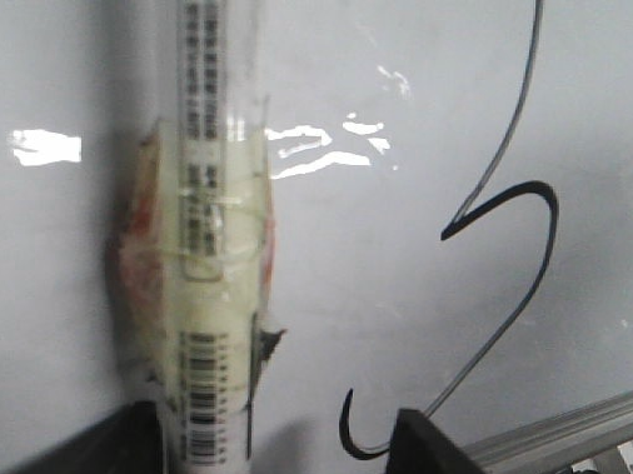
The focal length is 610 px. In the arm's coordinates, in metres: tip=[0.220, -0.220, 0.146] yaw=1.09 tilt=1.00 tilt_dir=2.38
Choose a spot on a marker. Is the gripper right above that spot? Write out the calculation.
Marker: at (210, 313)
Going straight down, the gripper lands at: (273, 450)
Gap right in the picture ≈ -0.023 m
Gap up in the picture ≈ 0.012 m
Picture right, in the arm's axes = (cos(yaw), sin(yaw)) = (cos(1.09), sin(1.09)) = (0.462, 0.887)
Picture up, in the arm's axes = (-sin(yaw), cos(yaw)) = (-0.887, 0.462)
Move = gap right × picture right + gap up × picture up = -0.023 × (0.462, 0.887) + 0.012 × (-0.887, 0.462) = (-0.021, -0.015) m
Goal = tip + move = (0.220, -0.220) + (-0.021, -0.015) = (0.199, -0.235) m
Distance to move = √((-0.021)² + (-0.015)²) = 0.026 m
Lined up (within 0.02 m)? 0.026 ≥ 0.02, so no
